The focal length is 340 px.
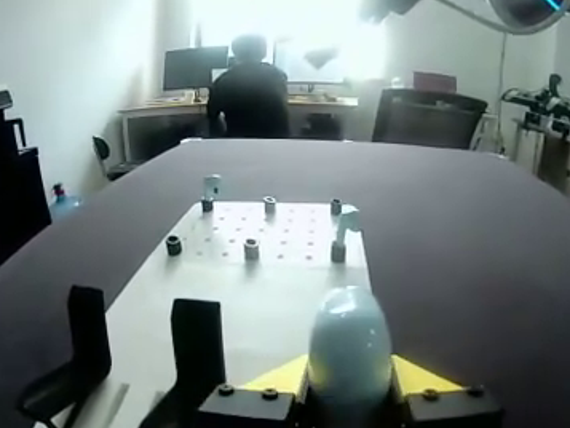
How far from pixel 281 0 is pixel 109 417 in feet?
9.448

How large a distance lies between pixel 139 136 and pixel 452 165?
96.39 inches

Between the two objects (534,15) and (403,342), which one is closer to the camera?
(403,342)

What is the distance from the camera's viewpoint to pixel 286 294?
192 mm

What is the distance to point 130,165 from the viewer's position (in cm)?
187.0

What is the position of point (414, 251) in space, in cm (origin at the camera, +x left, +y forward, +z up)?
(-9.9, 24.3, -2.9)

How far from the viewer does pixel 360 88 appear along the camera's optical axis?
2.431 m

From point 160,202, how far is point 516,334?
35.1 cm

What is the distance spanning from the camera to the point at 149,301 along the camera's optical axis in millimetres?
188

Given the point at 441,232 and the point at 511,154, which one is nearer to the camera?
the point at 441,232

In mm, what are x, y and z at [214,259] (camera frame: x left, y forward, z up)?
(50, 231, -31)

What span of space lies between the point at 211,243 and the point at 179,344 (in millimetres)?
136

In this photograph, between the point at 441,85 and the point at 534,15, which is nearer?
the point at 534,15

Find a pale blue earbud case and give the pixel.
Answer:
(347,342)

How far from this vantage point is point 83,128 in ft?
6.279

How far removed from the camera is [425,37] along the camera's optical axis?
223.3 cm

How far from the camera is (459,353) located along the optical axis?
0.143 meters

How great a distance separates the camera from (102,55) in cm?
193.5
